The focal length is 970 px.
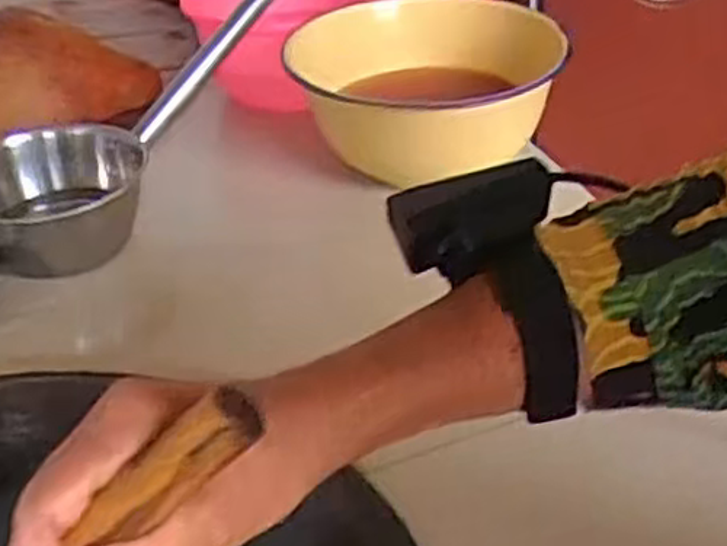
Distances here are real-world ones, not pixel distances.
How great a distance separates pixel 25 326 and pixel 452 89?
1.543 feet

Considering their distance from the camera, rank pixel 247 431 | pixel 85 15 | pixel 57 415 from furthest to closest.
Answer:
pixel 85 15 → pixel 57 415 → pixel 247 431

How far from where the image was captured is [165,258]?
80.8 cm

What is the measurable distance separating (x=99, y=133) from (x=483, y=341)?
0.56 meters

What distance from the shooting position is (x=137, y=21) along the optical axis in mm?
1196

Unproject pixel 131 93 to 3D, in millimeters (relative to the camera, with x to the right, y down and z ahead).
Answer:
(-231, -179, 966)

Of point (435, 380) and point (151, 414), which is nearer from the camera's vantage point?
point (151, 414)

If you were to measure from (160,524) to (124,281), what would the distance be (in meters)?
0.47

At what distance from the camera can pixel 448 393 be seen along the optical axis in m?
0.38

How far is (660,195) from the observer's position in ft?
1.29

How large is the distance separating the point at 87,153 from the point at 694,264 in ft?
2.00

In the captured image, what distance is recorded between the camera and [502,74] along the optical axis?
38.03 inches

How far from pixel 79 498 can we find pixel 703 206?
0.837 ft

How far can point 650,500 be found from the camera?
0.59 metres

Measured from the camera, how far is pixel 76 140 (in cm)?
84.2

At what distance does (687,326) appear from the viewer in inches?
15.31

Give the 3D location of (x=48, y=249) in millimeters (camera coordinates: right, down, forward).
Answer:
(-240, -18, 750)

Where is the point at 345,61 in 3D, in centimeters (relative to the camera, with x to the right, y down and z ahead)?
(-1.7, -19.7, 89.7)

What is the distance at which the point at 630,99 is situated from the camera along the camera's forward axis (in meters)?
1.64

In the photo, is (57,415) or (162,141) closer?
(57,415)

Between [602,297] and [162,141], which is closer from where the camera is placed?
[602,297]

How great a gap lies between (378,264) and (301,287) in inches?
2.84

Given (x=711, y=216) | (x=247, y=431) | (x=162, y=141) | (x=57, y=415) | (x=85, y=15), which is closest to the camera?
(x=247, y=431)
